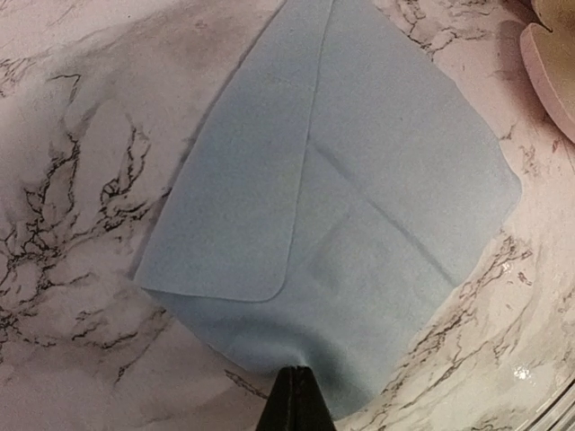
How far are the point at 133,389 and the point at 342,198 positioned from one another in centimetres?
10.4

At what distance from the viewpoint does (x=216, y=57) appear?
9.1 cm

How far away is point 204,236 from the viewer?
0.305 feet

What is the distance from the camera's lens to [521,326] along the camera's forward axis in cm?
11.1

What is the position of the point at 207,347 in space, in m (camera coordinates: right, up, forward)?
(-0.029, -0.042, 0.094)

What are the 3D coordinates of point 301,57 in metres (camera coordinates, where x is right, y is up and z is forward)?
(0.003, 0.057, 0.095)

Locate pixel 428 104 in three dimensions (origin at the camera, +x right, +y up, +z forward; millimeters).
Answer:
(51, 44, 101)

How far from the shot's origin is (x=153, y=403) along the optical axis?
0.092 metres

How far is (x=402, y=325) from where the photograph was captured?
10.2 centimetres

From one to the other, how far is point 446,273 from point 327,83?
0.081m

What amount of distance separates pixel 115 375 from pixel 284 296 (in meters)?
0.072

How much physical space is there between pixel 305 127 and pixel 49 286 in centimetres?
11.0

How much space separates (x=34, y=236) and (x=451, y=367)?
0.174 metres

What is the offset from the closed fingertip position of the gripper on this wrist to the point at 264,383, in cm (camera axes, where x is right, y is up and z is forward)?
(-1.1, -0.4, 0.4)

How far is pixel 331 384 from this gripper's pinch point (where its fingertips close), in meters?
0.016

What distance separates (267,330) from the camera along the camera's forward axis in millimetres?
96

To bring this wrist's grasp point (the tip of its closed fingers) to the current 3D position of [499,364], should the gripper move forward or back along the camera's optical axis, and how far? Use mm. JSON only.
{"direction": "forward", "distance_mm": 17}

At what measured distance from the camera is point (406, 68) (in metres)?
0.099

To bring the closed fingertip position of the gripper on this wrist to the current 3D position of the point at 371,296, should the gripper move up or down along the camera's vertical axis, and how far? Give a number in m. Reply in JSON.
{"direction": "up", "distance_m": 0.027}

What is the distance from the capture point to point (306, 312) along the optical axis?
9.8cm

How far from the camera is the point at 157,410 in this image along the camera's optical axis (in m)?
0.092

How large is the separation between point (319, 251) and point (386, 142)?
0.044m
